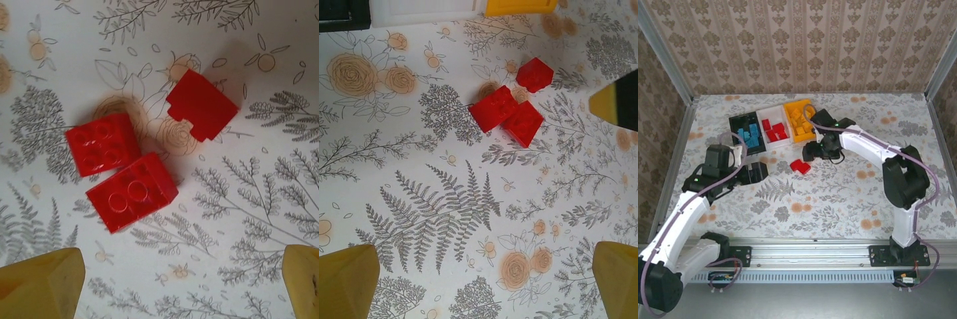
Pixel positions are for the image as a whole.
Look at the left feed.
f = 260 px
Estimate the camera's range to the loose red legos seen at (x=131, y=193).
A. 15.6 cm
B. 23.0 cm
A. 15.6 cm
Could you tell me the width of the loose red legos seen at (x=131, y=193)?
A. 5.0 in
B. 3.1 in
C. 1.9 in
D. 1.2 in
D. 1.2 in
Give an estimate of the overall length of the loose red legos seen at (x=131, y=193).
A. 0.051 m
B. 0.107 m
A. 0.051 m
